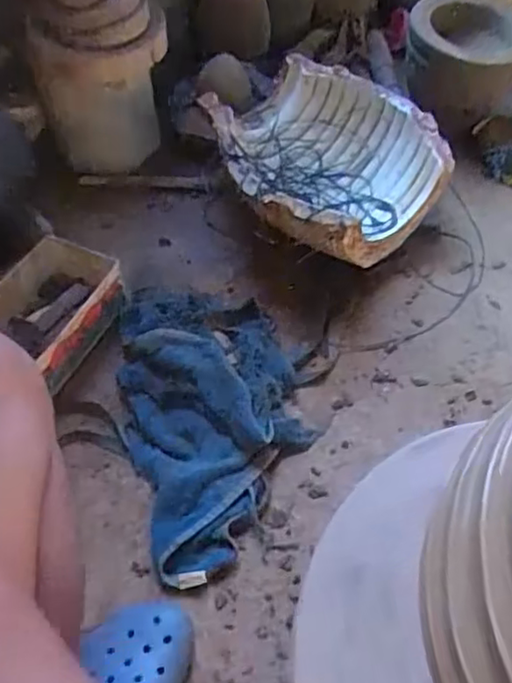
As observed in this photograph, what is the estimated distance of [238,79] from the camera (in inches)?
42.92

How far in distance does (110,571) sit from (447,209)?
0.737m

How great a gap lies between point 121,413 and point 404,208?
0.517 meters

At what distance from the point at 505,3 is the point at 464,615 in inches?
47.13

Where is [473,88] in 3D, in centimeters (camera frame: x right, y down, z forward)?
(37.6, -43.7, 109.4)

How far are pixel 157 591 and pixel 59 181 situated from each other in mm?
664

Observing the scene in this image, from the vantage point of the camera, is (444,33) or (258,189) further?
(444,33)

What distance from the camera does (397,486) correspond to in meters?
0.518

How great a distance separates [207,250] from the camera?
39.89 inches

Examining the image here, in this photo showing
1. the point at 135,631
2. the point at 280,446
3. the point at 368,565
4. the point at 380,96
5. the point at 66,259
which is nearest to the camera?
the point at 368,565

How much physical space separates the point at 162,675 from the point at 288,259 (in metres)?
0.554

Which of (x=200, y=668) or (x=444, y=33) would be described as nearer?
(x=200, y=668)

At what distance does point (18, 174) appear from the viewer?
3.379ft

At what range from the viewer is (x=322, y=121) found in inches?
41.39

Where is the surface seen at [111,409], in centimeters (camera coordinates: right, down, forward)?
(-18.8, 8.9, 85.5)

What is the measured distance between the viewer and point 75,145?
3.445 feet

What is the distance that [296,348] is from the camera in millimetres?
917

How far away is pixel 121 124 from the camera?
103.2 centimetres

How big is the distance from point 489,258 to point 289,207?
359mm

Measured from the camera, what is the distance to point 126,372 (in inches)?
34.05

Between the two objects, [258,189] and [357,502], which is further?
[258,189]

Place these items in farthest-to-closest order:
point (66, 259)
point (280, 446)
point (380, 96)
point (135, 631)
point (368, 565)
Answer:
point (380, 96) → point (66, 259) → point (280, 446) → point (135, 631) → point (368, 565)

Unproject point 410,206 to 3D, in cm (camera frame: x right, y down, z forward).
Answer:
(23.5, -20.5, 97.1)
